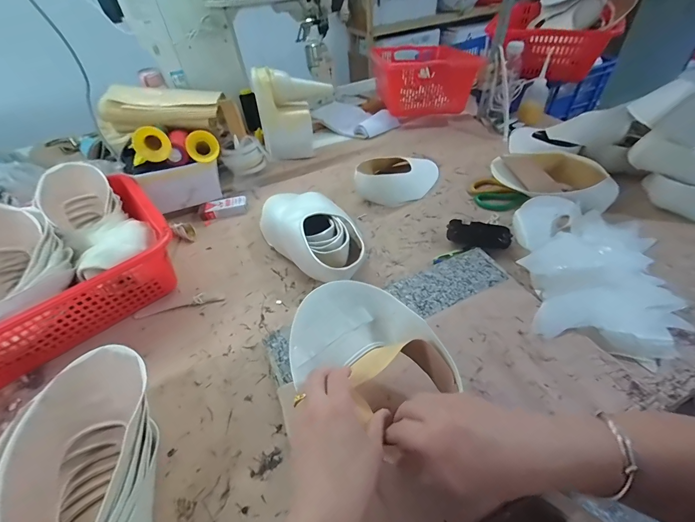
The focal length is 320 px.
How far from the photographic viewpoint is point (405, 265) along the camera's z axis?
0.567m

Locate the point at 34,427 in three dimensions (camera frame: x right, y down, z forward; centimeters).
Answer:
(-33.9, 18.0, 34.4)

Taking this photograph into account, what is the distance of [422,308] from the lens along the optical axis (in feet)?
1.581

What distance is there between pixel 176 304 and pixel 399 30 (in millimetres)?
2035

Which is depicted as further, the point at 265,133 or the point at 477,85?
the point at 477,85

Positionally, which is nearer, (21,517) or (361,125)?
(21,517)

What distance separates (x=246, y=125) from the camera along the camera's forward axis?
89.3 centimetres

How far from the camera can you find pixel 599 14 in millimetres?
825

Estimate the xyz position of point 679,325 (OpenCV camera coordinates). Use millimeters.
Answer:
(459, 89, 438)

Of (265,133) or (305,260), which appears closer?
(305,260)

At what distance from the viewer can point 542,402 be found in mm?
368

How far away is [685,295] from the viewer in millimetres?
481

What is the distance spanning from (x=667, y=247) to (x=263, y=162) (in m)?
0.824

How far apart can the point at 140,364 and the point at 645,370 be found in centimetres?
63.2

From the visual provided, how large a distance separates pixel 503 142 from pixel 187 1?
82.5 centimetres

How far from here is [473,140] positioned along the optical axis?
2.857 feet

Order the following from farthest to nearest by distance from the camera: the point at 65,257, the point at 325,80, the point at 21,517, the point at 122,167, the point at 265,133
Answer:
the point at 325,80 > the point at 265,133 > the point at 122,167 > the point at 65,257 > the point at 21,517

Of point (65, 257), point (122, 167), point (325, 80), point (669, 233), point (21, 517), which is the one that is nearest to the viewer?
point (21, 517)

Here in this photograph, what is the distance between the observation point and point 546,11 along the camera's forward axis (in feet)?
2.986

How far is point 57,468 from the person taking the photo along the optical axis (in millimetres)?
349

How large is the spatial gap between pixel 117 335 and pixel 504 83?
1.022m

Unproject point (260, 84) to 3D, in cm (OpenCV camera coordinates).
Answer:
(-19.5, -39.6, 71.3)

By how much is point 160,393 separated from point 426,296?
1.336 ft
